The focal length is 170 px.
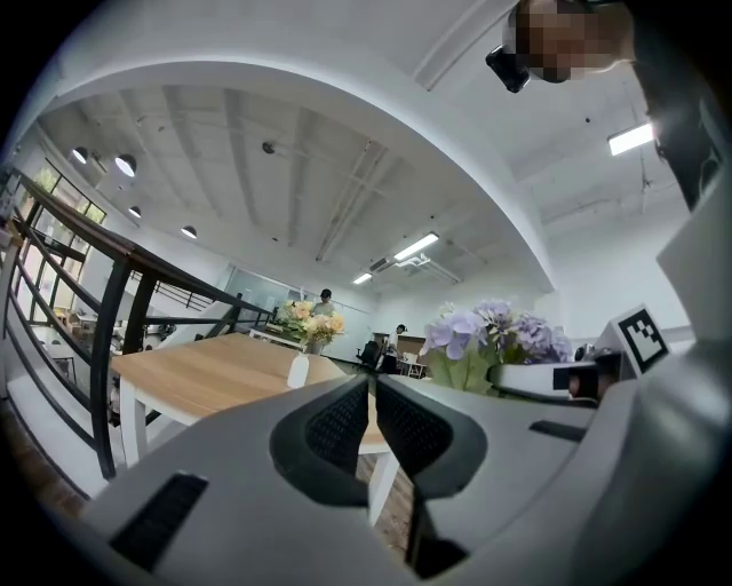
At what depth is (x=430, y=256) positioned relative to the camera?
4.157m

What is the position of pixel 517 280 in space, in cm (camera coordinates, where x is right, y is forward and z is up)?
(280.1, 265.0, 22.1)

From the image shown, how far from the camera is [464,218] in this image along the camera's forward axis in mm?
2742

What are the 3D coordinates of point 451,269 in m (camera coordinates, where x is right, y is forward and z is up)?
(2.193, 4.297, 0.615)

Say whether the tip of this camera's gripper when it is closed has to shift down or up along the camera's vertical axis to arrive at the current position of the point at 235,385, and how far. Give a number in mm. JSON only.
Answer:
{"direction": "down", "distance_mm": 230}

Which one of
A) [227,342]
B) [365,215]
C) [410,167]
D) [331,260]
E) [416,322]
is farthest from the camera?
[331,260]

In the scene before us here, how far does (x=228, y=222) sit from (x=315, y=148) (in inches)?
208.55

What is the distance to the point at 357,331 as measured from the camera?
6926 mm

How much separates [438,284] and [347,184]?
135.05 inches

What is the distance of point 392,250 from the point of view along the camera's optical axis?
178.99 inches

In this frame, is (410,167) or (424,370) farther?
(424,370)

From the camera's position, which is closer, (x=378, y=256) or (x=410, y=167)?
(x=410, y=167)

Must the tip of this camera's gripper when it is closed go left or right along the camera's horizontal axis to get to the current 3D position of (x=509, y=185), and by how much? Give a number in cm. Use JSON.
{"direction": "right", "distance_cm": 163.4}

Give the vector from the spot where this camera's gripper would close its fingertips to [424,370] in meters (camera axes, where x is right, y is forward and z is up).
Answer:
(1.419, 3.924, -1.910)

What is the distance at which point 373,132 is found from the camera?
87.3cm

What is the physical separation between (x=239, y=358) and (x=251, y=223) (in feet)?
21.012

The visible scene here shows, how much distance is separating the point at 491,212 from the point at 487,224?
162 millimetres

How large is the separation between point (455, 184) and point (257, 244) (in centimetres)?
679.1

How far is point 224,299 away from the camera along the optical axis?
123.7 centimetres

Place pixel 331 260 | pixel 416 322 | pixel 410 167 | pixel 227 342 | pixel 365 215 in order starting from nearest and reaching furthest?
pixel 227 342
pixel 410 167
pixel 365 215
pixel 416 322
pixel 331 260

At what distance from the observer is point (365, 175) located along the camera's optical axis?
249.8 cm

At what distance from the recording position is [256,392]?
1.428ft

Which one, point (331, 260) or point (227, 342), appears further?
point (331, 260)

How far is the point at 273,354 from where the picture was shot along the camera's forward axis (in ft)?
3.317

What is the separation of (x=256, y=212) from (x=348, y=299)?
14.832ft

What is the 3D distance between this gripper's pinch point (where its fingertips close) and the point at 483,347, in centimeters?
10.7

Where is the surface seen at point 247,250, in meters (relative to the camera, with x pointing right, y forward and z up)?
(-4.513, 5.594, 1.597)
